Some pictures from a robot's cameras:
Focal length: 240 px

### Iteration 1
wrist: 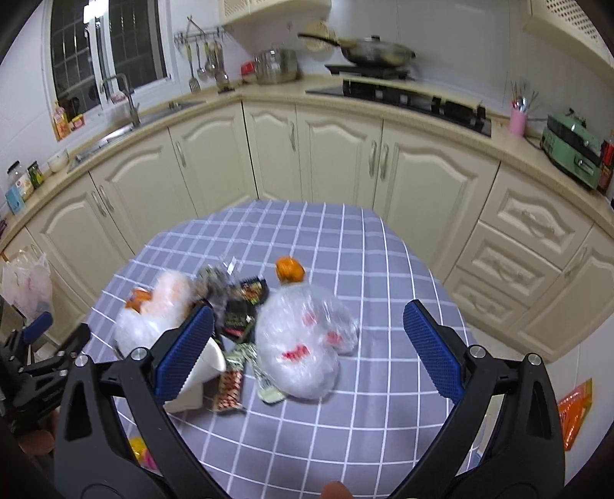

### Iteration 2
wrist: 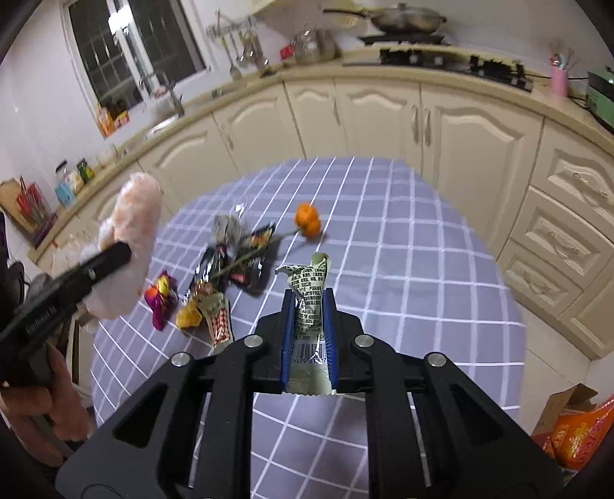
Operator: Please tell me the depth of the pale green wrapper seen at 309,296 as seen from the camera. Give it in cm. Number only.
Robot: 12.1
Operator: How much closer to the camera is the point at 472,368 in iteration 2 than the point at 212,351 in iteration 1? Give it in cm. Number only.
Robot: 6.9
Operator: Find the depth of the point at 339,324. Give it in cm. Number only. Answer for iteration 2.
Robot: 9.2
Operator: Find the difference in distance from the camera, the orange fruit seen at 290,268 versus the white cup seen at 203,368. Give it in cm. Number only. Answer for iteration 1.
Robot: 10.3
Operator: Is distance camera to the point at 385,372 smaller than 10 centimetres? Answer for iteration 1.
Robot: no
